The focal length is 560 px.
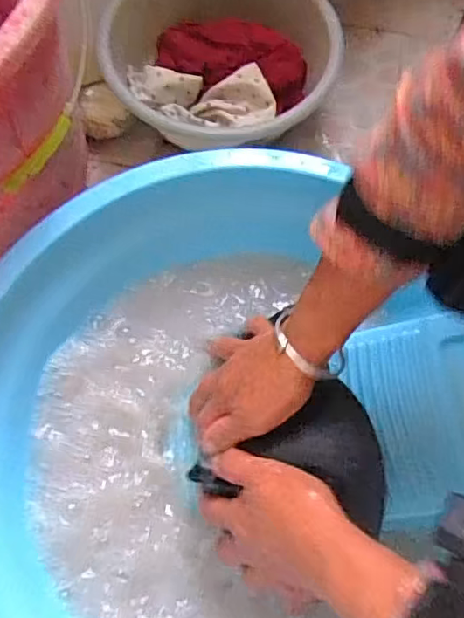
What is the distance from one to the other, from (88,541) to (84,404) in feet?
0.36

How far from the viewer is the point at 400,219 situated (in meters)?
0.33

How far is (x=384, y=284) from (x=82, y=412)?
1.012 ft

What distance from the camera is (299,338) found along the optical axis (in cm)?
39.8

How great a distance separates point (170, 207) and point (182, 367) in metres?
0.16

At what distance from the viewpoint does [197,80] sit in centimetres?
64.5

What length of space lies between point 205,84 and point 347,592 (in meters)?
0.55

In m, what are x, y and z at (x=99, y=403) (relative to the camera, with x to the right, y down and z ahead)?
(-0.121, 0.083, 0.540)

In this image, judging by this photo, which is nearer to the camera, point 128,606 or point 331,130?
point 128,606

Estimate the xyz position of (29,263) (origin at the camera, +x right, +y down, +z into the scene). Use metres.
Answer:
(-0.175, -0.042, 0.493)

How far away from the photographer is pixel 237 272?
58.9 cm

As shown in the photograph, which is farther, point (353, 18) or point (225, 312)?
point (353, 18)

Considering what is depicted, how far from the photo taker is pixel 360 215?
1.170 feet

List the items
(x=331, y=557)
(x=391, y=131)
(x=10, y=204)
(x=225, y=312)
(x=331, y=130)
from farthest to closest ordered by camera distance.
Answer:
(x=331, y=130) → (x=225, y=312) → (x=10, y=204) → (x=331, y=557) → (x=391, y=131)

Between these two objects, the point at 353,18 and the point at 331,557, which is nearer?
the point at 331,557

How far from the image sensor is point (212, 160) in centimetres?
50.5

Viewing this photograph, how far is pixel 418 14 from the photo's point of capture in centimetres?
77.7

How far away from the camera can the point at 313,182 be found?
51.7cm

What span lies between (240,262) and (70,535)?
0.936 ft

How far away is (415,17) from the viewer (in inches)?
30.49

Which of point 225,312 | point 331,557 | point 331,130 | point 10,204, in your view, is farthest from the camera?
point 331,130

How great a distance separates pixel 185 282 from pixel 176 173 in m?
0.13

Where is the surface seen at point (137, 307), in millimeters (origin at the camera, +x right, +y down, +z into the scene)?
(-94, -4, 571)
